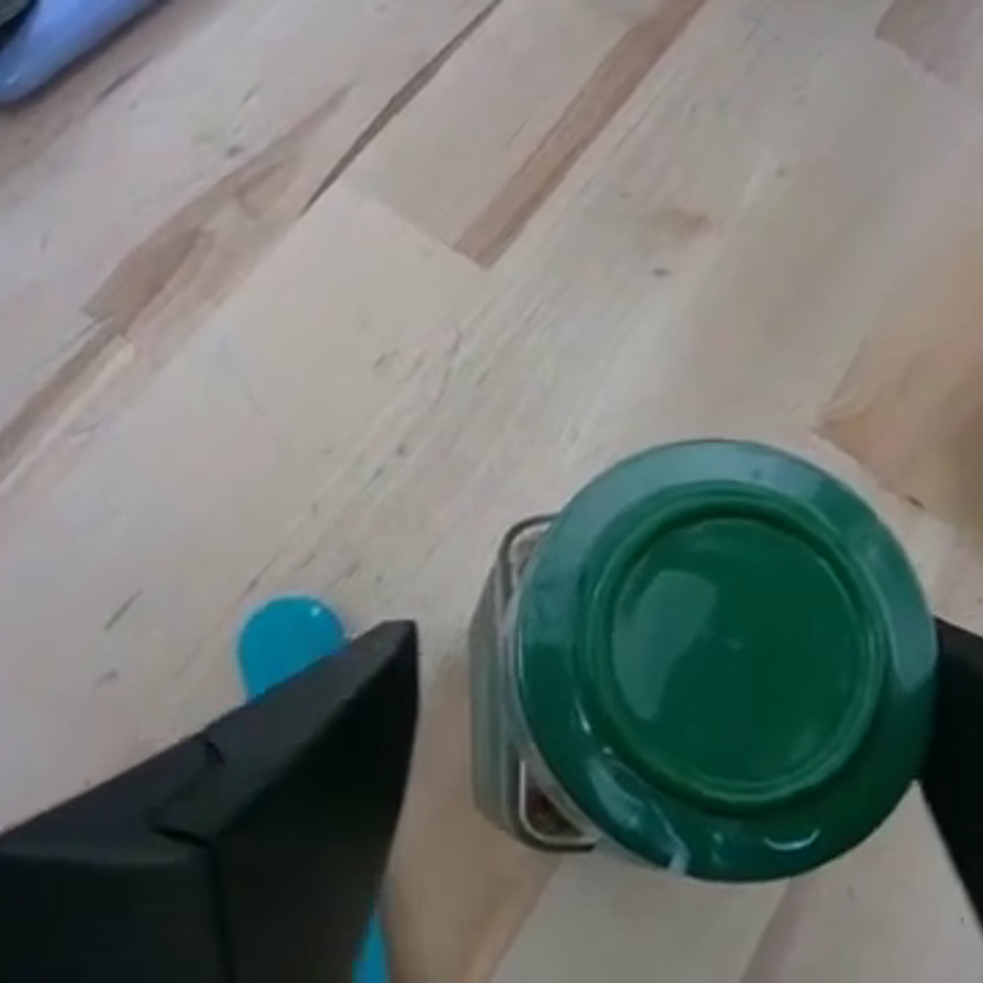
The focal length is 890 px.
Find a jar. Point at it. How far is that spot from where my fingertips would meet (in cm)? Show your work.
Where the fingertips would meet: pixel (661, 656), depth: about 11.0 cm
Jar: pixel (700, 632), depth: about 9.0 cm
Ahead = object depth - fingertip depth = 9.0 - 11.0 = -2.0 cm
Right of the fingertips: about 0.2 cm
Down from the fingertips: about -0.6 cm
Straight-line distance = sqrt(ahead^2 + right^2 + down^2) = sqrt((-2.0)^2 + 0.2^2 + (-0.6)^2) = 2.1 cm
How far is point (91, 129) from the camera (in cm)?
20.8
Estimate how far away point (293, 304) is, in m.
0.205
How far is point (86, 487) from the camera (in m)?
0.185
